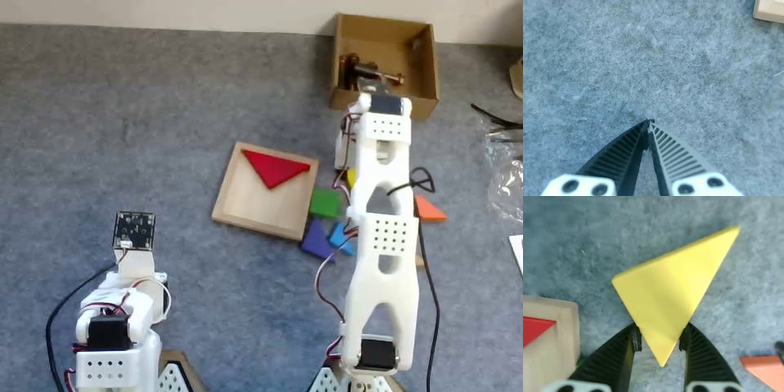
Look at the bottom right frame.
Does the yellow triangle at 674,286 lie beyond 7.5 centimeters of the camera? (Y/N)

Y

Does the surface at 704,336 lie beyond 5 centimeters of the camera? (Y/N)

Y

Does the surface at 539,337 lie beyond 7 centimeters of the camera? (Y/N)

Y

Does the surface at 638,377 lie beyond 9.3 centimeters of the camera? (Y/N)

Y

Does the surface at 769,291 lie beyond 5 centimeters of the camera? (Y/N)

Y

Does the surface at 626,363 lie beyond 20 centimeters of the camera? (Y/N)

N

